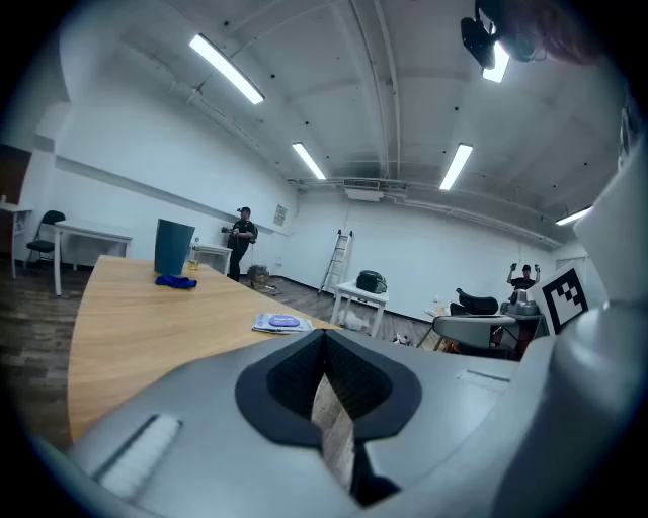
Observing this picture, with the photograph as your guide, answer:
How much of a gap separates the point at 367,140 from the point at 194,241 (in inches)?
153.45

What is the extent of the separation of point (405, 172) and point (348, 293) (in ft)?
11.28

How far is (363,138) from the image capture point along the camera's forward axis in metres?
2.50

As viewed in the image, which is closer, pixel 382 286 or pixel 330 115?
pixel 382 286

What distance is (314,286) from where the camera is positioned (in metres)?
4.32

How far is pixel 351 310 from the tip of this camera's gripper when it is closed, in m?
3.44

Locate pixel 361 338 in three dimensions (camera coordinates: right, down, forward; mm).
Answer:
(26, 55, 91)

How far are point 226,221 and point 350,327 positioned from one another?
10.709 ft

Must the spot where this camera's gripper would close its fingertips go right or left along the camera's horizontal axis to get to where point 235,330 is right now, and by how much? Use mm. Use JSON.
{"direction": "left", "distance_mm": 284}

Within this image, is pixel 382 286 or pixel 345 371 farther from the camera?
pixel 382 286

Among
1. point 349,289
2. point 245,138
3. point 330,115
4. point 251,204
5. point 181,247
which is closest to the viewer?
point 181,247

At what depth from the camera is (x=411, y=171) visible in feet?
10.29

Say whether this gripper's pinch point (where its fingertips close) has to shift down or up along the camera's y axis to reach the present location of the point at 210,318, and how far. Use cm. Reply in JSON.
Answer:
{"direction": "down", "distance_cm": 16.3}

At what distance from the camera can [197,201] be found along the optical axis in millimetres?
2271

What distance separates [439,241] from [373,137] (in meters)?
2.86

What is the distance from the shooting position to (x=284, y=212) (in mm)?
4526

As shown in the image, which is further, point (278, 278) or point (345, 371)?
point (278, 278)

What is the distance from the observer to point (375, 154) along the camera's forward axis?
9.472 ft

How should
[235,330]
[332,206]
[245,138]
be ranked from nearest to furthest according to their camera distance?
[235,330] < [245,138] < [332,206]

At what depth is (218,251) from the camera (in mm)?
2557

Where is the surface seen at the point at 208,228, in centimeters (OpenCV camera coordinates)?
(-231.3, -53.5, 263.4)

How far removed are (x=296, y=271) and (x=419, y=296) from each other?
3.48 metres

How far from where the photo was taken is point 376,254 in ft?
12.55

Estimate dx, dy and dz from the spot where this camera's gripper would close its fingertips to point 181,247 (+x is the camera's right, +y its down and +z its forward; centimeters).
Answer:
(-77.2, -9.3, 54.3)

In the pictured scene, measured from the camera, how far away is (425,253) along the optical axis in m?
3.35

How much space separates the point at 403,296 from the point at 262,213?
4164 mm

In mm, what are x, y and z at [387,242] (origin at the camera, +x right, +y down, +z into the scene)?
(1665, -319, 3759)
